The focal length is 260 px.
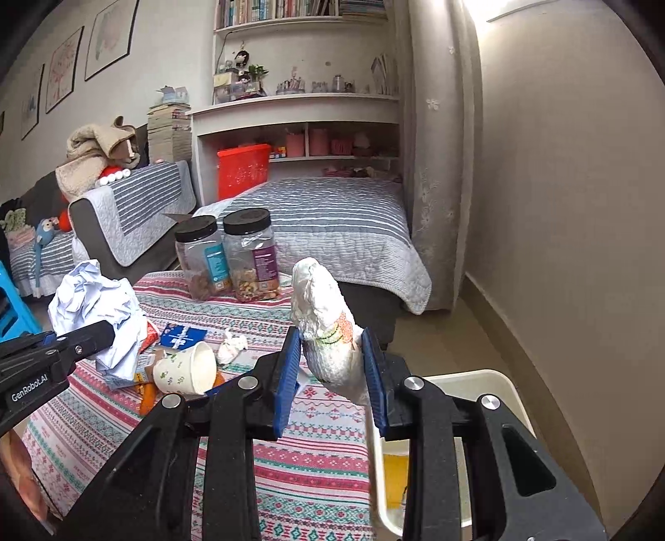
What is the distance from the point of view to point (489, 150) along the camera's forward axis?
664 millimetres

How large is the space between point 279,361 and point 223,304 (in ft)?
1.438

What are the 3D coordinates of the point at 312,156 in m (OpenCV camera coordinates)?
(-0.103, -0.591, 1.224)

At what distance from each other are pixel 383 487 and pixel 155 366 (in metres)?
0.332

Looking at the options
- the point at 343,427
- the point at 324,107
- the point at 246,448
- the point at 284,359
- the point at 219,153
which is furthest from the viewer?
the point at 324,107

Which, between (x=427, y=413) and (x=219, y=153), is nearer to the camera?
(x=427, y=413)

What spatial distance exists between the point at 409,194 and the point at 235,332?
0.597 meters

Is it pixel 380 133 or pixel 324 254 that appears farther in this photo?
pixel 380 133

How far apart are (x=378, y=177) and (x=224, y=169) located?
661 millimetres

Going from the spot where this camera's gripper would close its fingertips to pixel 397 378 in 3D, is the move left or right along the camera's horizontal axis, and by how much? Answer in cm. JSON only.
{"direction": "right", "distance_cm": 2.1}

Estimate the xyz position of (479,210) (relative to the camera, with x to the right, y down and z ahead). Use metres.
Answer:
(0.521, -0.218, 0.784)

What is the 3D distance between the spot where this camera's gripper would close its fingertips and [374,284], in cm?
38.7

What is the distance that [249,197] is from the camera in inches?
27.48

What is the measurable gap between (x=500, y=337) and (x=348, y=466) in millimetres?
672

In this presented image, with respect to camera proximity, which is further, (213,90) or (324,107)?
(213,90)

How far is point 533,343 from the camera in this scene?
52.3cm

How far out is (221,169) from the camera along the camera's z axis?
736 mm

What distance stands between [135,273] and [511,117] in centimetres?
143.4

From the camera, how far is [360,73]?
1.111 m

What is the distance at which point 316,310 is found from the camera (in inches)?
4.53

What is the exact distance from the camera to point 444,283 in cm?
73.9

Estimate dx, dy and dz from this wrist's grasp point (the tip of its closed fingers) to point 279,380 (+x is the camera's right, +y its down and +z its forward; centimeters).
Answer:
(-1.9, 0.0, -5.0)

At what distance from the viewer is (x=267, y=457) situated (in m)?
0.235

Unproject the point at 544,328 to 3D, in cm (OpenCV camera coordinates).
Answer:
(54.9, 14.6, 48.3)

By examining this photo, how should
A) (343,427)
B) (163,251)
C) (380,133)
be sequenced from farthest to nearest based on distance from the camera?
1. (380,133)
2. (163,251)
3. (343,427)

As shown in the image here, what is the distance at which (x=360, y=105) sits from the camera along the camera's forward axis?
874mm

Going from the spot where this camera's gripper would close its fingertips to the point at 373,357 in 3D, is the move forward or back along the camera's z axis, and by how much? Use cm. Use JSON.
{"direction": "back", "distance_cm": 3.5}
